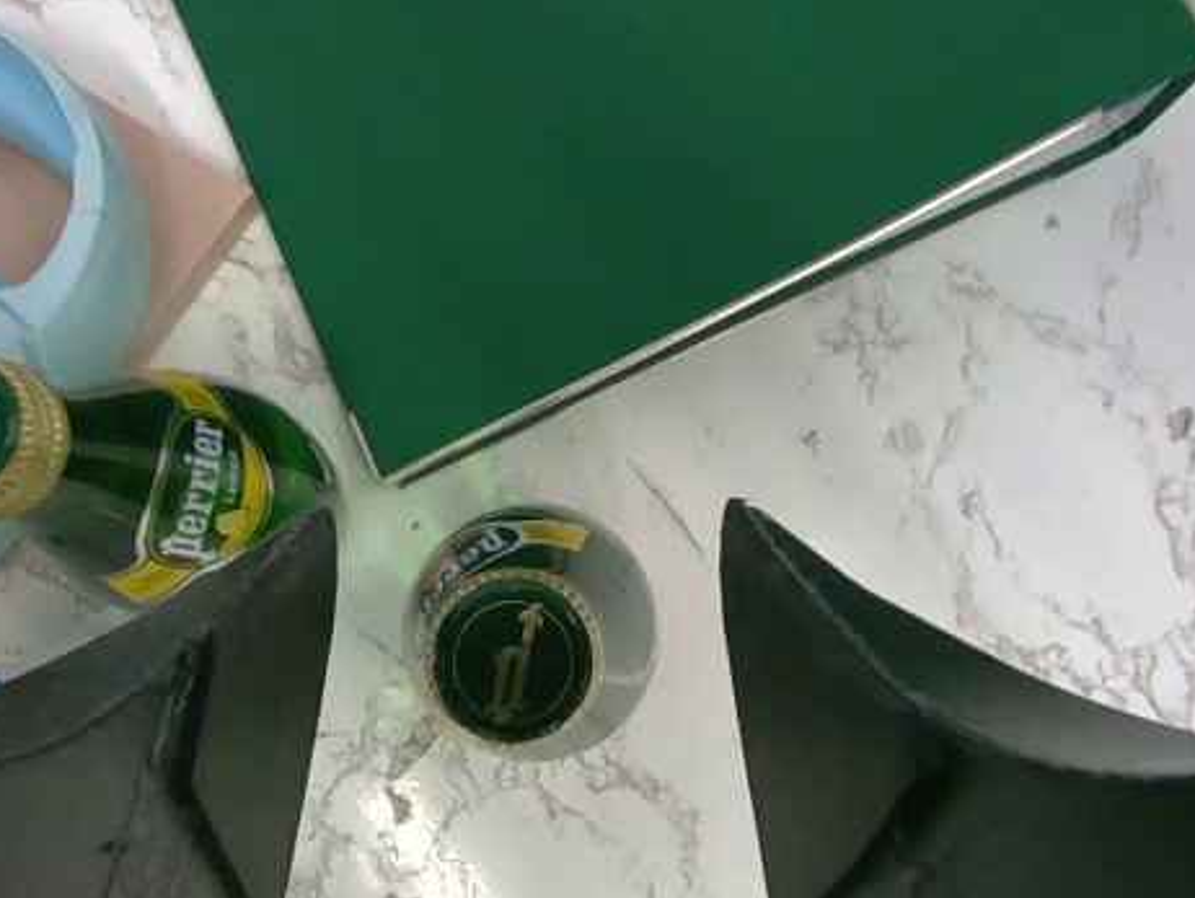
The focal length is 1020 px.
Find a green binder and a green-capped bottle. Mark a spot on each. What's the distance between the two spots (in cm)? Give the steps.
Green binder: at (583, 68), depth ≈ 33.4 cm
Green-capped bottle: at (146, 477), depth ≈ 20.8 cm
Offset across the image ≈ 15.9 cm
Depth offset = 33.4 - 20.8 = 12.6 cm
Distance = √(offset across the image² + depth offset²) = √(15.9² + 12.6²) = 20.3 cm
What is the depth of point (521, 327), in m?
0.334
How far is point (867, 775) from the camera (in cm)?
8.6
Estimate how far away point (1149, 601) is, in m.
0.337
